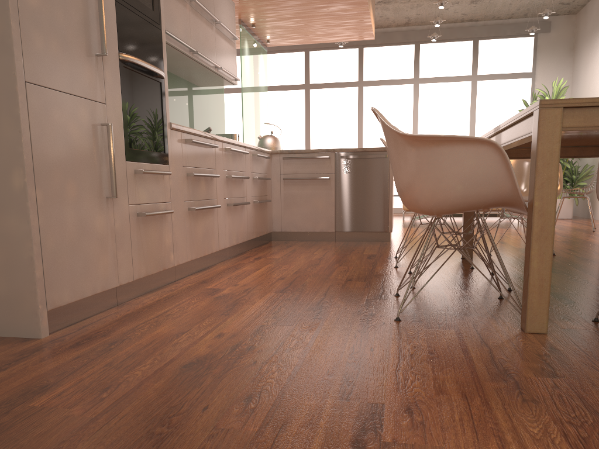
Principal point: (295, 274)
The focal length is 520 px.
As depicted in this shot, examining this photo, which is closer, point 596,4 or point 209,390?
point 209,390

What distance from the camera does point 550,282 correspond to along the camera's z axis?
1.82 meters

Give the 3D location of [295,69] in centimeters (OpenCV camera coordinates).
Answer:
(-1, -394, 990)

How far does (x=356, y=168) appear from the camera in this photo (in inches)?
196

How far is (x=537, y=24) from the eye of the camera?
29.3 feet

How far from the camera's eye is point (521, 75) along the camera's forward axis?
9142mm

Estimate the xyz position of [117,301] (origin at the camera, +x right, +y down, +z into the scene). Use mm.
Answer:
(-829, 127, 2405)

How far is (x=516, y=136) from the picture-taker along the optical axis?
7.01 feet

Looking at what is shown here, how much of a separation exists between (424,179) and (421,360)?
75cm

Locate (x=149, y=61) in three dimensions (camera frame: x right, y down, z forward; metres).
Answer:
(-0.74, -1.09, 2.63)

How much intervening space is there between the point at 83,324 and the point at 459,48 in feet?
30.1

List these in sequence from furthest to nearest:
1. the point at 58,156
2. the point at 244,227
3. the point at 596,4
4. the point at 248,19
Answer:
1. the point at 596,4
2. the point at 248,19
3. the point at 244,227
4. the point at 58,156

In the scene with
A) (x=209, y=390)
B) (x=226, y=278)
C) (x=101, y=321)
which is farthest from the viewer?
(x=226, y=278)

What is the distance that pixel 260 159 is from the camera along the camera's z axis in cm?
472

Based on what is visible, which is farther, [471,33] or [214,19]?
[471,33]

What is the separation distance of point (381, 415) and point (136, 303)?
156 cm

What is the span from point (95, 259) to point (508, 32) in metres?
9.23

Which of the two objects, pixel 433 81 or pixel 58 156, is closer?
pixel 58 156

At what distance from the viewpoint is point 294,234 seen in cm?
522

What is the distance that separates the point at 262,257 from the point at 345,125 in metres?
6.60

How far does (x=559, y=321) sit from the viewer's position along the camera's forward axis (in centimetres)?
202

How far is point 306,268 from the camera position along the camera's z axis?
3.42 m

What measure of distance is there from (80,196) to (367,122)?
843 centimetres
